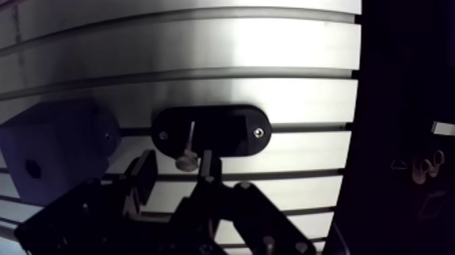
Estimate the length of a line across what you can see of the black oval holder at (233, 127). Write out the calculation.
Physical size ≈ 10.2 cm
Edge pixels: (151, 133), (271, 129)
Apparent size = √((271 - 151)² + (133 - 129)²) = 120 px
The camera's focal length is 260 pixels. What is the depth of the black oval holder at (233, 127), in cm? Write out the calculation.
Distance from the camera = focal length · physical size / apparent size = 260 · 10.2 / 120 = 22.1 cm
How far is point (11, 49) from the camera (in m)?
0.199
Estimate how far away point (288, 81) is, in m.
0.210
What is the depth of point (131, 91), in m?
0.215
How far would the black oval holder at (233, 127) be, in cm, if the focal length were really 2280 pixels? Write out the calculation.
Distance from the camera = focal length · physical size / apparent size = 2280 · 10.2 / 120 = 193.8 cm
